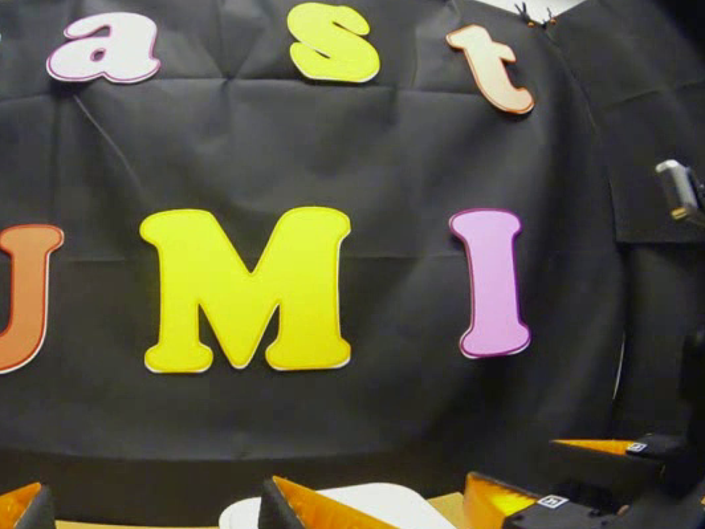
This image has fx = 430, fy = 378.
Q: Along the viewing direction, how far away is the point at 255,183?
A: It's roughly 69.7 cm from the lens.
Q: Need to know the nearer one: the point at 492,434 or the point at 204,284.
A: That would be the point at 204,284.
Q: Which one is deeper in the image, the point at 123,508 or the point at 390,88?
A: The point at 390,88.
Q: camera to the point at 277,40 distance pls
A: I'd estimate 74.9 cm.
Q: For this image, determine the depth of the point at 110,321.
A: I'd estimate 57.2 cm.
